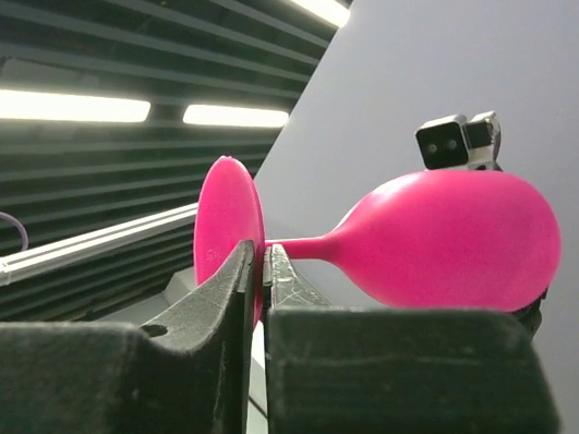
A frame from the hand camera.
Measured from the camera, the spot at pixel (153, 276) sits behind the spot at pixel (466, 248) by 3.85m.
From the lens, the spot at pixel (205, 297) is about 0.09m away.
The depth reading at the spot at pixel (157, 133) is 2.36m.
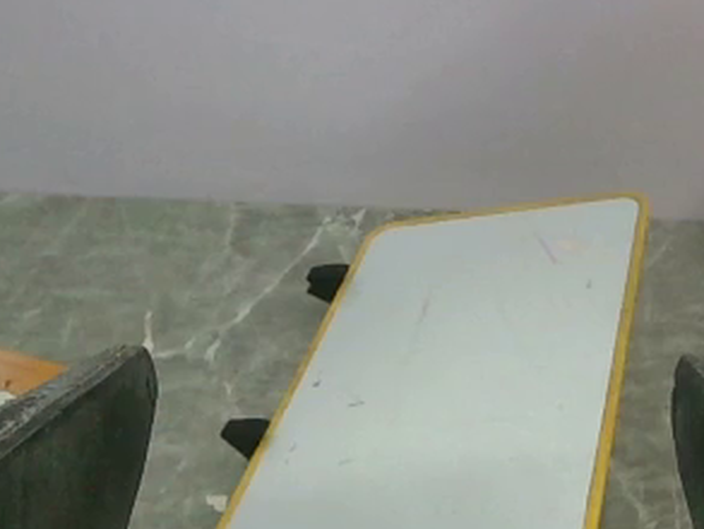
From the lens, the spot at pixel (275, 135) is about 0.72m away.
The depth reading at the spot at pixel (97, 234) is 0.70m.
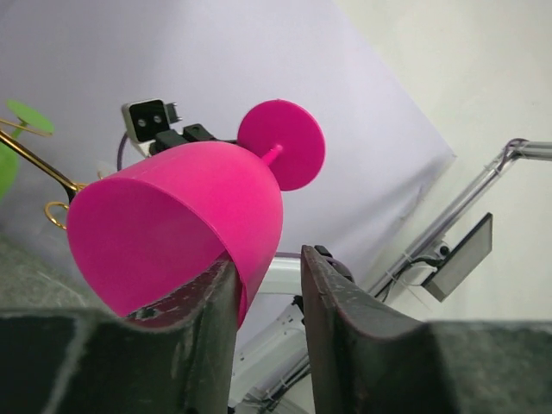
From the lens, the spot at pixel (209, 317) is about 0.09m away.
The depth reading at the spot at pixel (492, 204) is 1.01m.
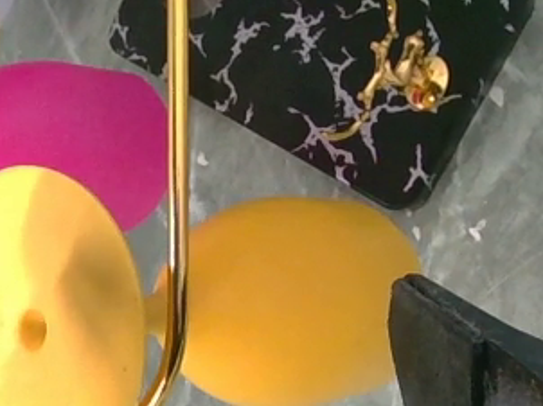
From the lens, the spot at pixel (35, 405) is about 0.15m away.
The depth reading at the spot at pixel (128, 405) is 0.14m.
